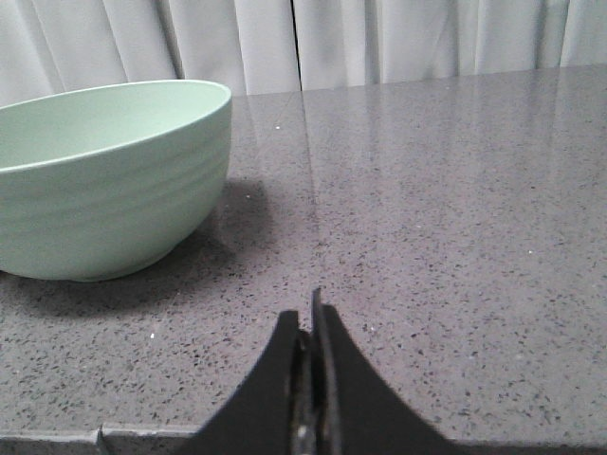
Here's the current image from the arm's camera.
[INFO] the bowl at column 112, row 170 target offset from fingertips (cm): left: 9.4, up: 1.3, forward: 12.1
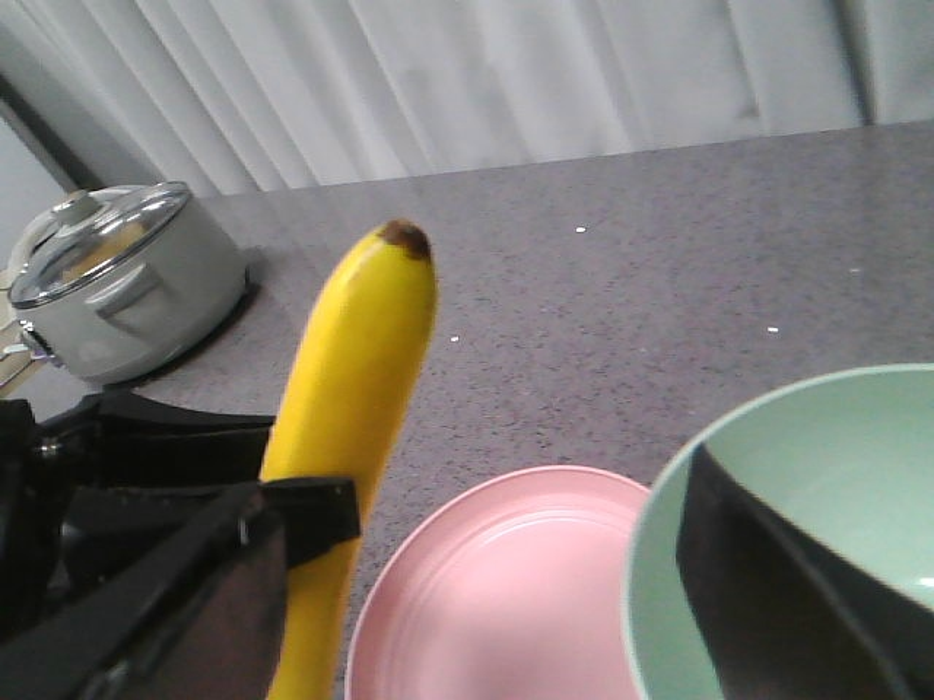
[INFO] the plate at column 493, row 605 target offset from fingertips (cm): right: 1.3, down: 21.3, forward: 22.6
